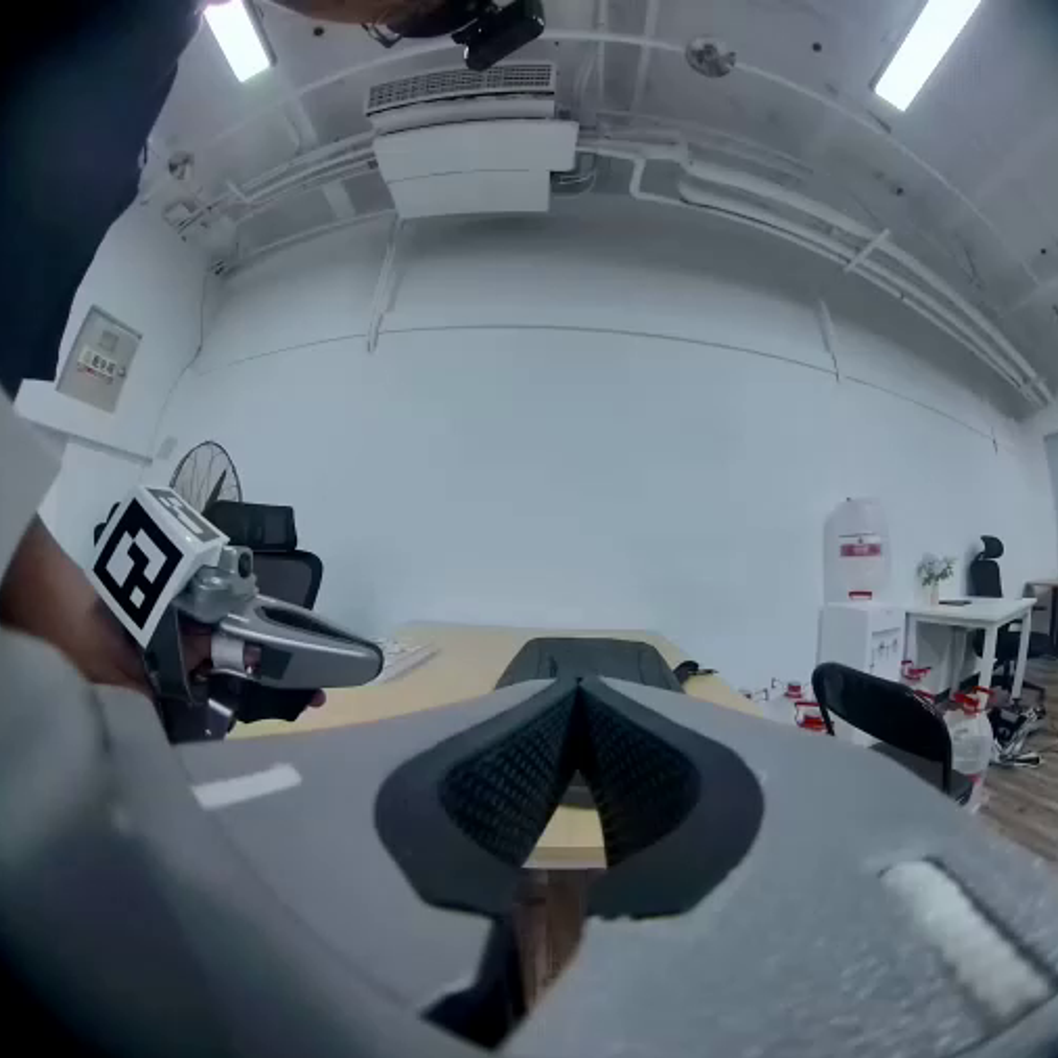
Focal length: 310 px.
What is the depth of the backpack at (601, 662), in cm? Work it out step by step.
True size ≈ 32.3 cm
Edges: (511, 661), (668, 664)
Size in pixels = √((668 − 511)² + (664 − 661)²) = 157 px
Distance from the camera = focal length × true size / size in pixels = 310 × 32.3 / 157 = 63.8 cm
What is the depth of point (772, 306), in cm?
135.8
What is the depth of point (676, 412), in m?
1.266
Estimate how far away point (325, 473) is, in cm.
116.3
